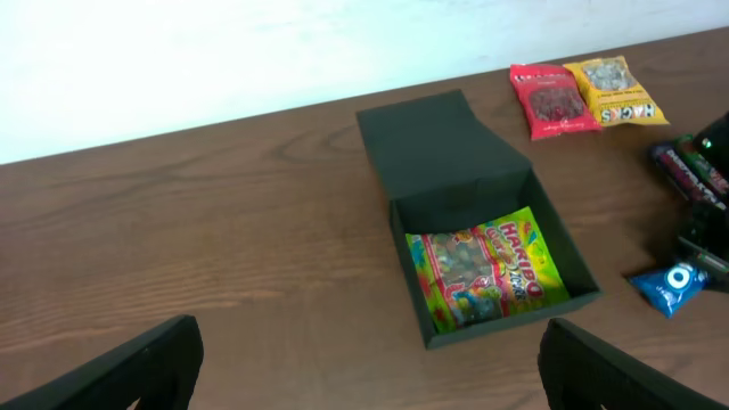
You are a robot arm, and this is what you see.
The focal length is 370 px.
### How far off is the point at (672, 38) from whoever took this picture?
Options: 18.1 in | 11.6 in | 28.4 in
28.4 in

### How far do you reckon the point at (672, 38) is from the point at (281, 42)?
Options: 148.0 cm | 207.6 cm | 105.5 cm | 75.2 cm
75.2 cm

